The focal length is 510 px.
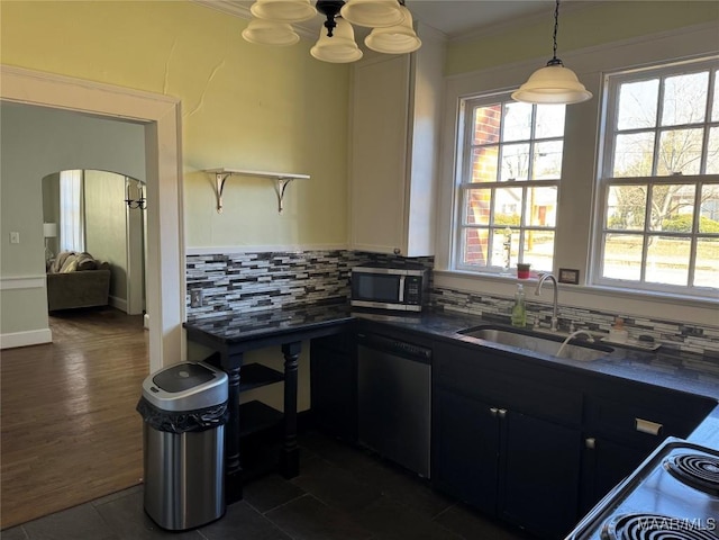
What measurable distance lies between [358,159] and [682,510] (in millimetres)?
2806

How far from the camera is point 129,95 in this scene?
8.37 feet

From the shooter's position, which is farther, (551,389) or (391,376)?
(391,376)

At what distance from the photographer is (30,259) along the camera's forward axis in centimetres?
547

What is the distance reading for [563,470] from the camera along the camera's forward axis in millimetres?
2207

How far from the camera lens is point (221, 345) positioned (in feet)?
8.37

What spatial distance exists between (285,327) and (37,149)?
14.5 ft

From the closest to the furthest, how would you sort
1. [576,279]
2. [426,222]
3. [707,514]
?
1. [707,514]
2. [576,279]
3. [426,222]

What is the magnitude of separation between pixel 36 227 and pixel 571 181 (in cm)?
544

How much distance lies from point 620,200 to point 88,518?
10.3 feet

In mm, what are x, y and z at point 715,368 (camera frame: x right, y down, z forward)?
(1547, 428, 2201)

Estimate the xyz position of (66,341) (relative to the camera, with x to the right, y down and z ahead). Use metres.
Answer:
(-3.29, 0.80, 5.69)

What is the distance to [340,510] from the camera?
260 centimetres

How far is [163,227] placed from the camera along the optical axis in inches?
107

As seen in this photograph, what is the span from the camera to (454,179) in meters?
3.32

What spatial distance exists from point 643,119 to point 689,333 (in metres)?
1.09

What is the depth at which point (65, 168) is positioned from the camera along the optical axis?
5.66 metres

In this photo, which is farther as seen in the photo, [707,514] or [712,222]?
[712,222]

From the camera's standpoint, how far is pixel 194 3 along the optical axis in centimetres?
277

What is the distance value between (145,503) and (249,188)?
1.81m

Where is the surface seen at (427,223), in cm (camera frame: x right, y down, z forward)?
(45, -31, 334)

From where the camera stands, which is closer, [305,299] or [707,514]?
[707,514]

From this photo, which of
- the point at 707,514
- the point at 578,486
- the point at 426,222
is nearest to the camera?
the point at 707,514
